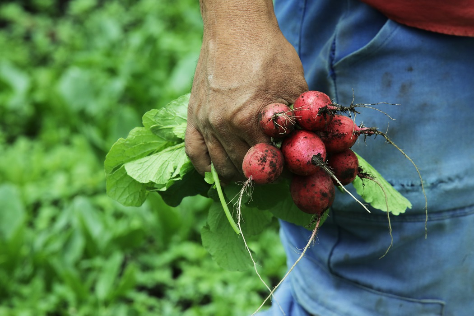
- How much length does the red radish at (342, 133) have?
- 50 millimetres end to end.
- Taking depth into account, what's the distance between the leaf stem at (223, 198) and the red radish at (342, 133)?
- About 110 millimetres, straight-line.
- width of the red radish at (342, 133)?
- My estimate is 29 millimetres.
